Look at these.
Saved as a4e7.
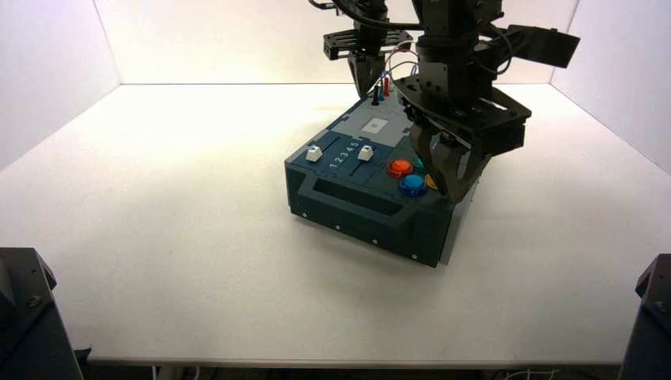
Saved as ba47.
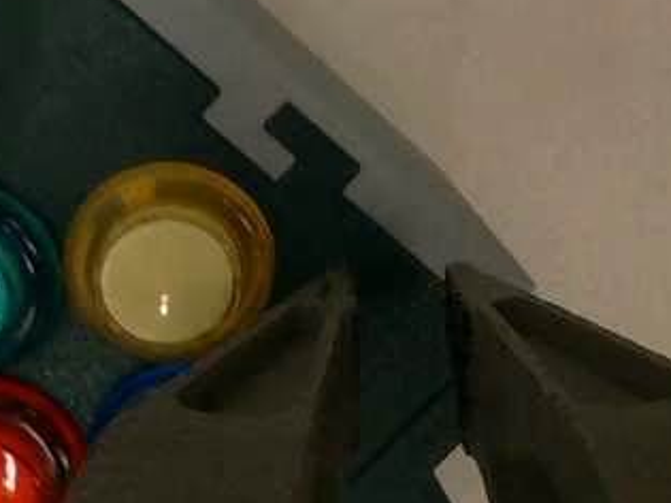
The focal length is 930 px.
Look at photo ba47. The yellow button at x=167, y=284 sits 0.14 m from the camera.
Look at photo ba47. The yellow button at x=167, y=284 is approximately 0.03 m in width.
